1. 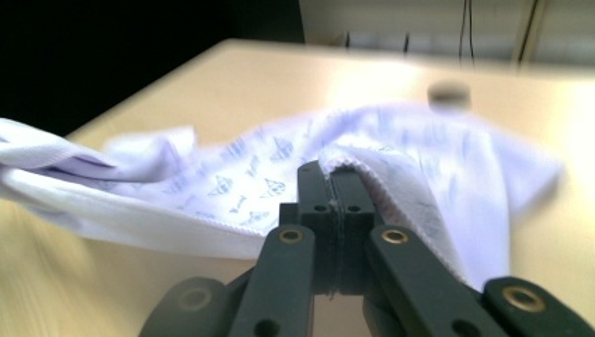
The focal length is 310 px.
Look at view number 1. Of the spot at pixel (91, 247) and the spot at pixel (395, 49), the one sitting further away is the spot at pixel (395, 49).
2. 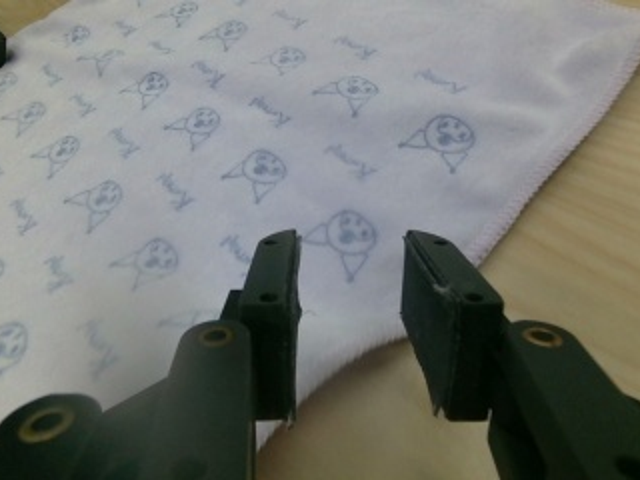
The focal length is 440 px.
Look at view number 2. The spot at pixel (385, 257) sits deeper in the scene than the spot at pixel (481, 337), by 8.1 cm.
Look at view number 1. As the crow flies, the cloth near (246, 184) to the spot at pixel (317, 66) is 30.6 cm.
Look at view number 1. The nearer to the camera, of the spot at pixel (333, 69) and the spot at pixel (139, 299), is the spot at pixel (139, 299).
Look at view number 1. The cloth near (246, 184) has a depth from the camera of 30.3 cm.
